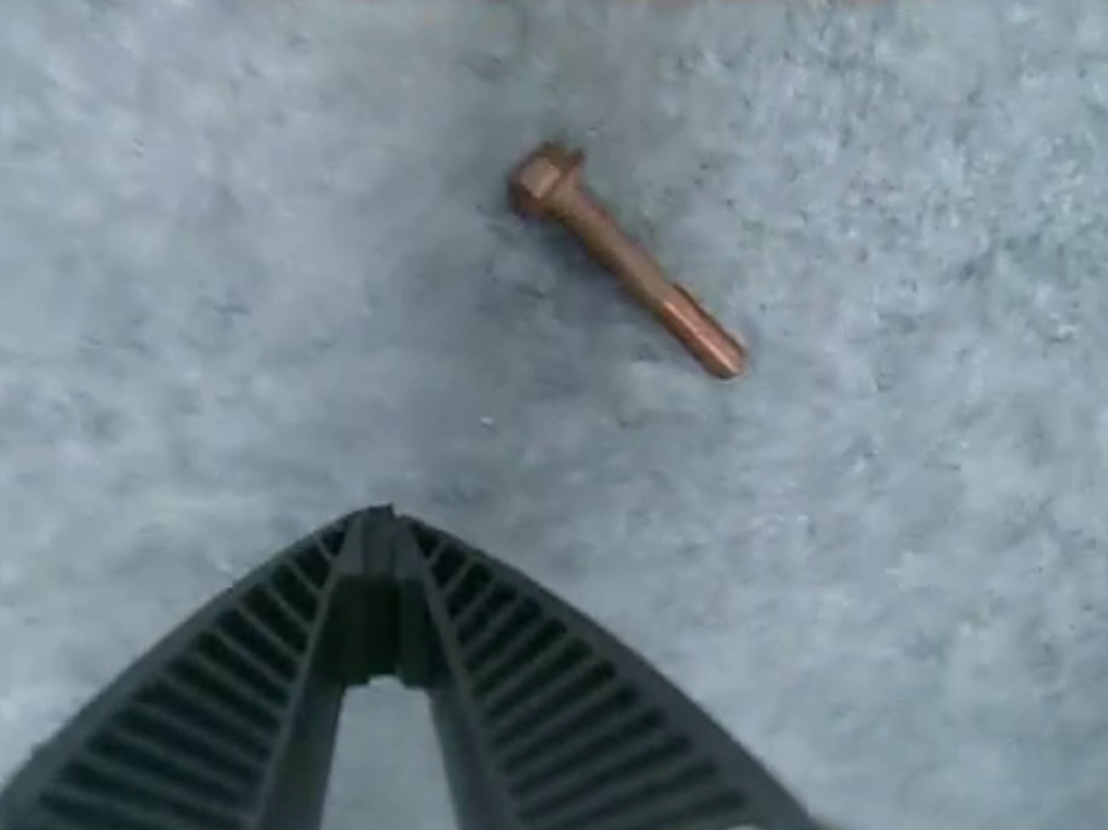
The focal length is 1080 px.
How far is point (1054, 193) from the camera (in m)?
0.30
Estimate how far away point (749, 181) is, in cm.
28.2
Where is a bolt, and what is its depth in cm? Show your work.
Position in the image: (629, 262)
Opposite edges: (525, 157), (741, 373)
Span in pixels = √((741 − 525)² + (373 − 157)²) = 305 px
Physical span ≈ 7.6 cm
Depth = focal length × physical span / span in pixels = 1080 × 7.6 / 305 = 26.9 cm
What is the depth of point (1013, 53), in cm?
30.5
